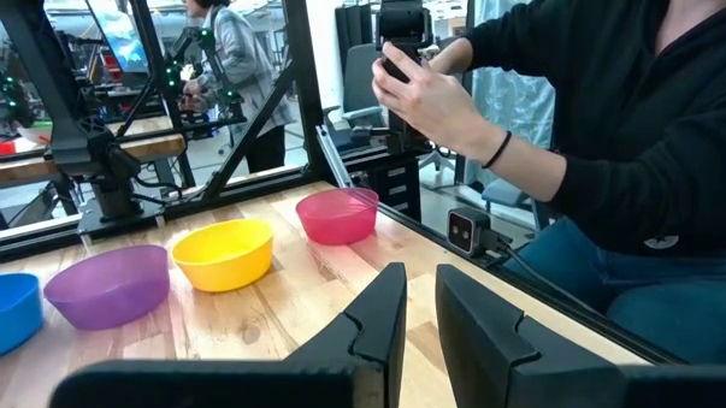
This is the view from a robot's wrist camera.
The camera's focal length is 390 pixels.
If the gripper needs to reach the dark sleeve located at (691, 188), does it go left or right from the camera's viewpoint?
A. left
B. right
B.
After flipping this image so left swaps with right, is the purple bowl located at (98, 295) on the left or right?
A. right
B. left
A.
